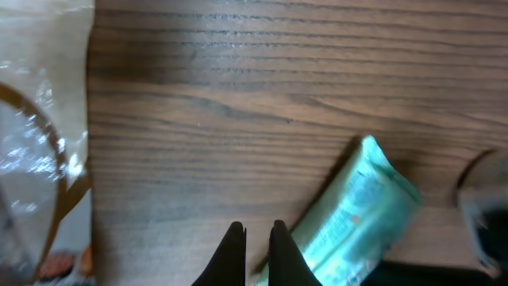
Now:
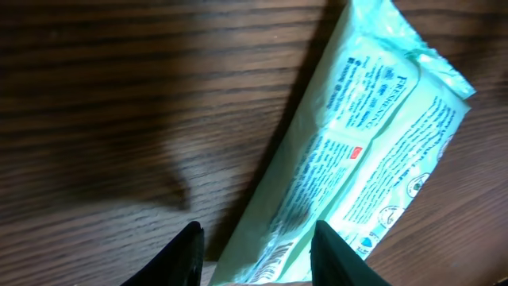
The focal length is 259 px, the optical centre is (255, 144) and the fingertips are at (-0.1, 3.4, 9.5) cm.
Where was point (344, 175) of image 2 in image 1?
[348, 231]
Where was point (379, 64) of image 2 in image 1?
[372, 177]
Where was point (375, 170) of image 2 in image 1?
[365, 232]
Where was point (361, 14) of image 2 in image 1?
[366, 152]
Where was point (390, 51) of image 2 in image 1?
[378, 171]
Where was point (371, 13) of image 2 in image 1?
[370, 152]
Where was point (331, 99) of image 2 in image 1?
[346, 189]
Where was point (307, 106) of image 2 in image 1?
[334, 187]
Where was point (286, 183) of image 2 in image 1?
[316, 227]
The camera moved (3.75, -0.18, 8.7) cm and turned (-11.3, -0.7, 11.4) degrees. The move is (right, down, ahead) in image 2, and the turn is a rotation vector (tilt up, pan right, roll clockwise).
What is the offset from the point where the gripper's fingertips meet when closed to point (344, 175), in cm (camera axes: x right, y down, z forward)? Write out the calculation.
Same point in image 1: (348, 231)
Lens distortion: small
Without the rotation = (348, 231) rotated by (11.3, 0.7, -11.4) degrees = (358, 158)
Disparity in y = 158 - 175 = -17 px
Pixels from centre = 158 - 144 = 14 px
Depth = (focal length * move down - pixels from centre * move ahead) / disparity = (259 * (-0.18) - 14 * 8.7) / (-17) = (-46.62 - 121.8) / (-17) = -168.42 / (-17) = 9.9 cm
Right of the camera = (x - centre x) * depth / focal length = (344 - 255) * 9.9 / 259 = 3.4 cm
Down from the camera = (y - centre y) * depth / focal length = (175 - 144) * 9.9 / 259 = 1.2 cm
Offset = (right, down, depth) - fingertips = (3.4, 1.2, 9.9) - (-0.1, 3.4, 9.5) = (3.5, -2.2, 0.4) cm
Would the fingertips close on that exact spot? maybe
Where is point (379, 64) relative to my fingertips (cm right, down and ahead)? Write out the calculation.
Same point in image 1: (372, 177)
Lens distortion: small
Without the rotation = (372, 177) rotated by (11.3, 0.7, -11.4) degrees = (375, 102)
Disparity in y = 102 - 64 = 38 px
Pixels from centre = 102 - 144 = -42 px
Depth = (focal length * move down - pixels from centre * move ahead) / disparity = (259 * (-0.18) - (-42) * 8.7) / 38 = (-46.62 - (-365.4)) / 38 = 318.78 / 38 = 8.4 cm
Right of the camera = (x - centre x) * depth / focal length = (379 - 255) * 8.4 / 259 = 4.0 cm
Down from the camera = (y - centre y) * depth / focal length = (64 - 144) * 8.4 / 259 = -2.6 cm
Offset = (right, down, depth) - fingertips = (4.0, -2.6, 8.4) - (-0.1, 3.4, 9.5) = (4.1, -6.0, -1.1) cm
Would the fingertips close on that exact spot? no
